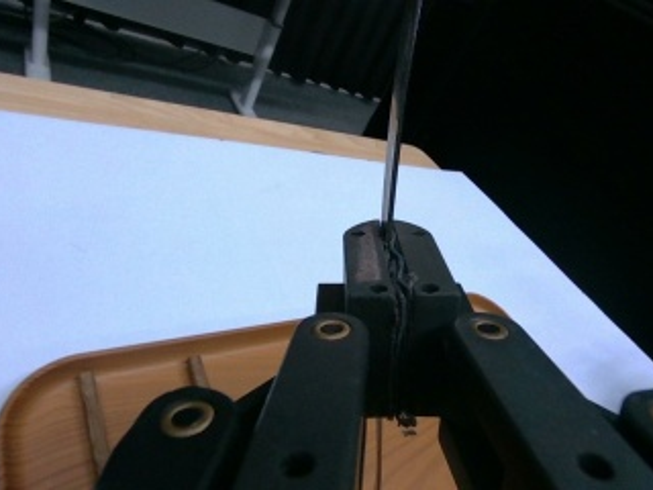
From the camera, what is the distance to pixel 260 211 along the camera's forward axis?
38.0cm

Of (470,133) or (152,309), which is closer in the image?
(152,309)

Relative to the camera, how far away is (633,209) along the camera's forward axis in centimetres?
102.2

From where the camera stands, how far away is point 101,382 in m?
0.216

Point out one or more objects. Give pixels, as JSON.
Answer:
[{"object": "handle", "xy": [396, 119]}]

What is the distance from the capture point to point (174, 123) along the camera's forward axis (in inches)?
17.91

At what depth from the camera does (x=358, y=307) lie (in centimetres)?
8.1

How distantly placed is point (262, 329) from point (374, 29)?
2.405m

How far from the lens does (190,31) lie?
1583mm

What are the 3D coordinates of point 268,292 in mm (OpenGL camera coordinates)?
(-40, -34, -312)

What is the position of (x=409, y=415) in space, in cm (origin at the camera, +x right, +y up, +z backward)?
(1.6, -3.3, -8.5)

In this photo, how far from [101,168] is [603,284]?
3.734 ft

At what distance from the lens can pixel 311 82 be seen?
2.397 metres

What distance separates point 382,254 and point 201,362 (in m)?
0.175

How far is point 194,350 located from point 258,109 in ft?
5.863

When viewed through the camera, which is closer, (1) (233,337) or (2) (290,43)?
(1) (233,337)

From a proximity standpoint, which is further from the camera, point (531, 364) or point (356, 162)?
point (356, 162)

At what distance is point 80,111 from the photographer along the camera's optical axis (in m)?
0.405
